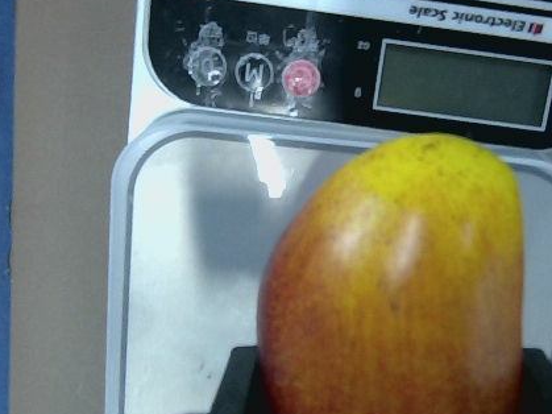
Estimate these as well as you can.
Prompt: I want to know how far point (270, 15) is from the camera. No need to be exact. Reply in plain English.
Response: From the lens, point (270, 15) is about 8 in away.

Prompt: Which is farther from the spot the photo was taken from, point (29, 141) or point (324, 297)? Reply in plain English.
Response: Of point (29, 141) and point (324, 297), the one with the larger depth is point (29, 141).

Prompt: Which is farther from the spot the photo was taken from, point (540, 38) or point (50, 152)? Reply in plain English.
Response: Depth comparison of point (540, 38) and point (50, 152): the farther is point (50, 152).

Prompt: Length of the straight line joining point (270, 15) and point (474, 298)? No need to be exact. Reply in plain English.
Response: The 3D distance between point (270, 15) and point (474, 298) comes to 4 in.

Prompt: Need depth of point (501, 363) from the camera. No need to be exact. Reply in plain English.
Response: By my estimate, point (501, 363) is 5 in from the camera.

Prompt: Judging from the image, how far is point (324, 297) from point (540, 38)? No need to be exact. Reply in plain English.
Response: The distance of point (324, 297) from point (540, 38) is about 5 in.

